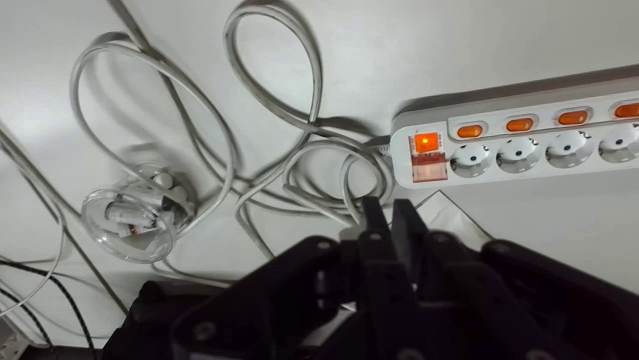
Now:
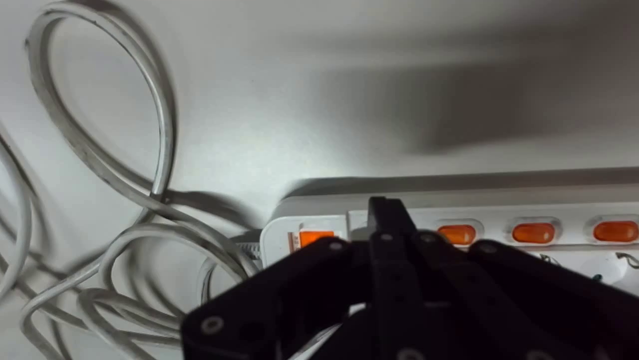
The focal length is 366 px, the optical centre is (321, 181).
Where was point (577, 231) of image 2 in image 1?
[603, 113]
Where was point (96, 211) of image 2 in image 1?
[271, 137]
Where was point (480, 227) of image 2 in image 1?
[536, 118]
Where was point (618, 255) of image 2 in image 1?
[634, 125]
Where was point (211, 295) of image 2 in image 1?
[349, 182]
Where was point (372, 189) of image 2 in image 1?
[458, 101]
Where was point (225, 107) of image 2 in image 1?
[355, 58]
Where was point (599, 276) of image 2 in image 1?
[620, 140]
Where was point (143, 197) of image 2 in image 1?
[305, 124]
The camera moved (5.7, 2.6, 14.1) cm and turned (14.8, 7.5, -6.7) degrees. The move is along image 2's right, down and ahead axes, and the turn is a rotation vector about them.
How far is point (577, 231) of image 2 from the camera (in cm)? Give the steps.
Same point in image 1: (603, 113)
Lens distortion: small
Corrected for the turn = (603, 113) rotated by (-14.8, -7.5, 6.7) degrees = (533, 238)
Parallax in x = 533 - 577 = -44 px
Pixels from centre = 533 - 321 = 212 px
Depth = (focal length * move right - pixels from centre * move ahead) / parallax = (366 * 5.7 - 212 * 14.1) / (-44) = (2086.2 - 2989.2) / (-44) = -903 / (-44) = 20.5 cm
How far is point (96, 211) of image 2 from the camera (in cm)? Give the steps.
Same point in image 1: (271, 137)
Lens distortion: small
Corrected for the turn = (271, 137) rotated by (-14.8, -7.5, 6.7) degrees = (221, 223)
Parallax in x = 221 - 96 = 125 px
Pixels from centre = 221 - 321 = -100 px
Depth = (focal length * move right - pixels from centre * move ahead) / parallax = (366 * 5.7 - (-100) * 14.1) / 125 = (2086.2 - (-1410)) / 125 = 3496.2 / 125 = 28.0 cm
